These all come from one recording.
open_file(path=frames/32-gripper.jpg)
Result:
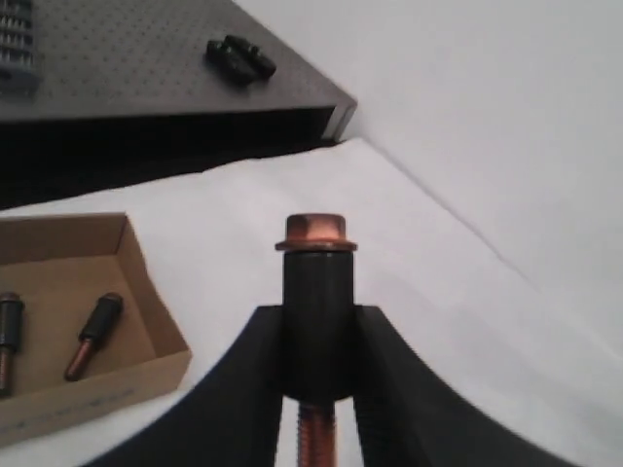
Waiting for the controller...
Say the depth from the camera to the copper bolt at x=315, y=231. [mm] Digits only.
112
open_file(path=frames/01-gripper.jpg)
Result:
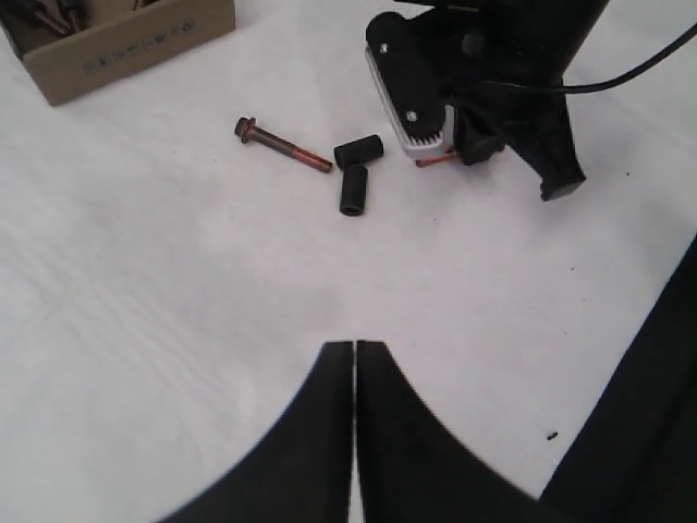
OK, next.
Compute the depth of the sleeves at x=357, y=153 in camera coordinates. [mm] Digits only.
383
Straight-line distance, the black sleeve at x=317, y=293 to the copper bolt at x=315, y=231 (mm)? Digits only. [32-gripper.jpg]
15
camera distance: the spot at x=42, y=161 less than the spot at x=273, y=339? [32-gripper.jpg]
No.
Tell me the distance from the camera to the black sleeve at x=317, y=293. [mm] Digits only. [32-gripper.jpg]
107
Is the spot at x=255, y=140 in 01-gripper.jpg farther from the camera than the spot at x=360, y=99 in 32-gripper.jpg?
No.
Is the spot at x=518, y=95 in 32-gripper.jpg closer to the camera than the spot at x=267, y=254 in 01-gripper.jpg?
No.
